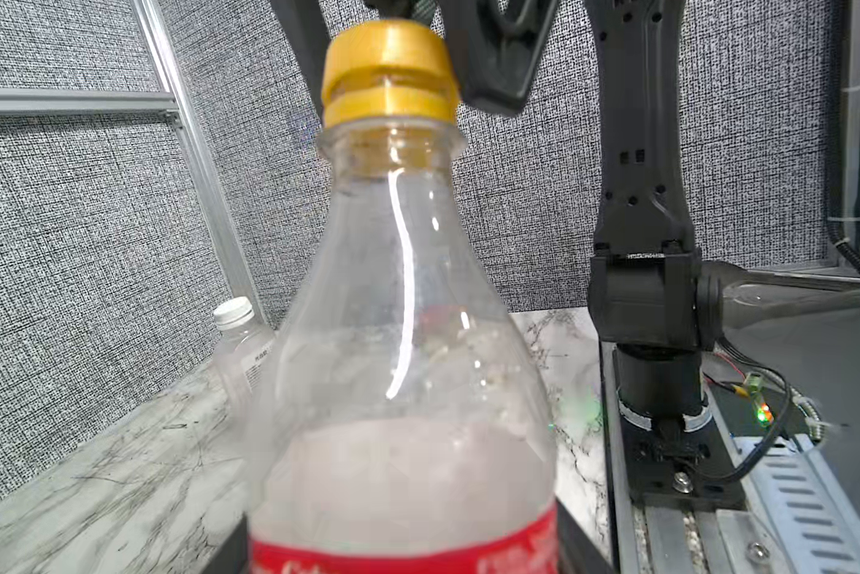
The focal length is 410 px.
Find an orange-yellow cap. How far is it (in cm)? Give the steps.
Pixel: (387, 62)
Endpoints: (324, 74), (452, 70)
Size in the image = √((452 - 324)² + (74 - 70)²) = 128 px
Real size ≈ 2.4 cm
Depth = focal length · real size / size in the image = 410 · 2.4 / 128 = 7.7 cm
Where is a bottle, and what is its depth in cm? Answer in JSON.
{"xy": [244, 345], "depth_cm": 45.1}
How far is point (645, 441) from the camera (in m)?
0.33
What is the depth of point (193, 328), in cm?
78.9
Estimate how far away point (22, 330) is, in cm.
57.6
